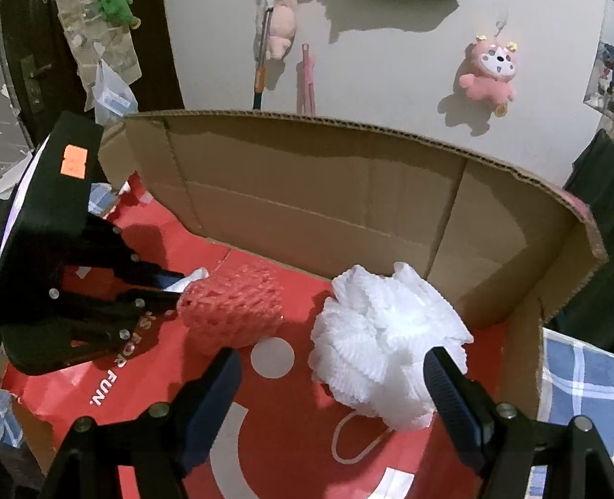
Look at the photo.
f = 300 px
What's farther from the viewpoint: the point at <225, 31> or the point at <324, 372>?
The point at <225, 31>.

How far away from the viewer does the point at <380, 118> sit? Round it.
101cm.

Measure how far the point at <369, 491> and the point at <225, 31> are from each other. Round it.
144cm.

Find the depth of the point at <389, 406>. Round it.
14cm.

Is the point at <369, 491> further back in the scene than the point at <411, 123>? Yes or no?
No.

